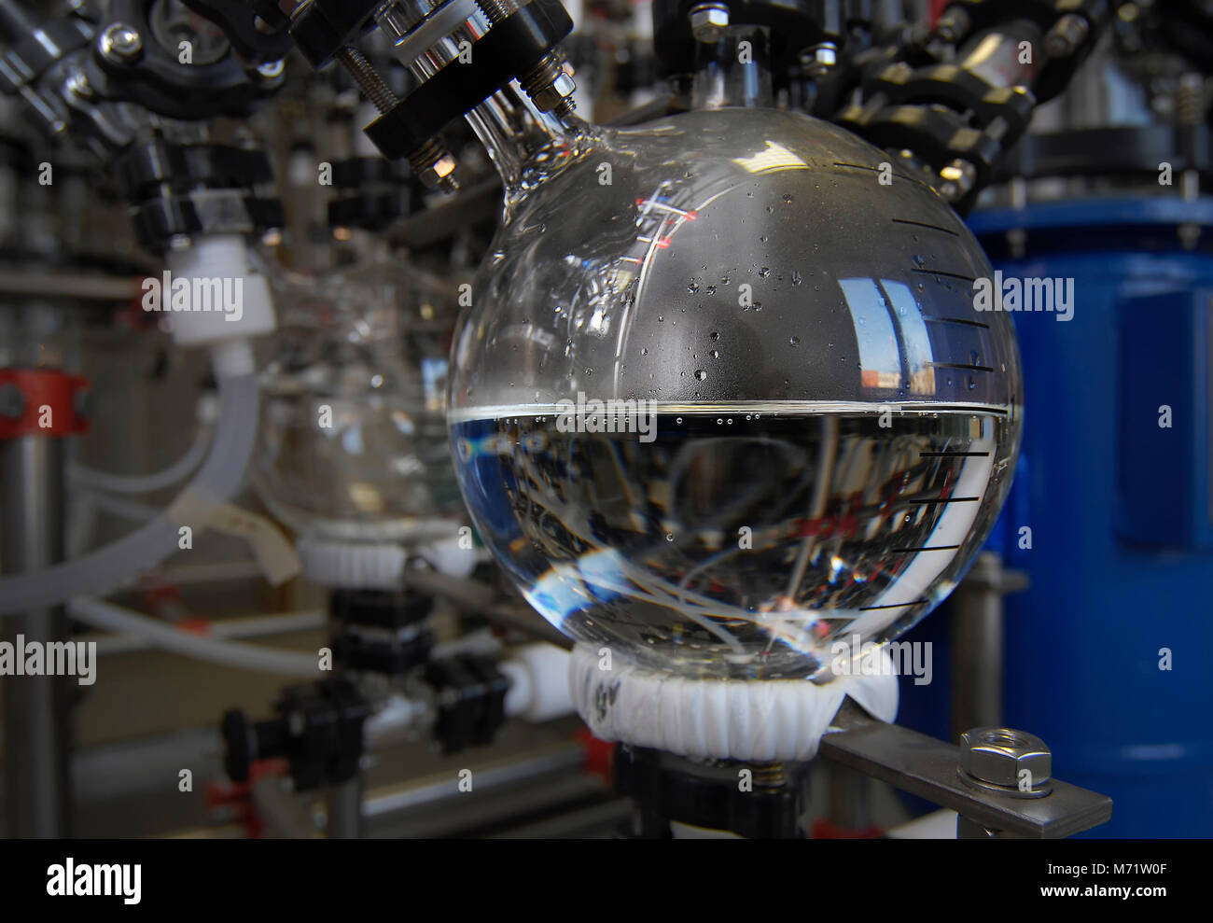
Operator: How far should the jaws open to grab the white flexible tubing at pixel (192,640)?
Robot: Roughly 0.5 inches.
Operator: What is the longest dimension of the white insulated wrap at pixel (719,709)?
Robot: Around 3.8 inches long.
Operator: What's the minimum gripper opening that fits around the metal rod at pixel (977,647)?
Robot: Something like 0.9 inches.
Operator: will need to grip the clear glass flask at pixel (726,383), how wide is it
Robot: 7.0 inches
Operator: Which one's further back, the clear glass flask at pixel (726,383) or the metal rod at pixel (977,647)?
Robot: The more distant is the metal rod.
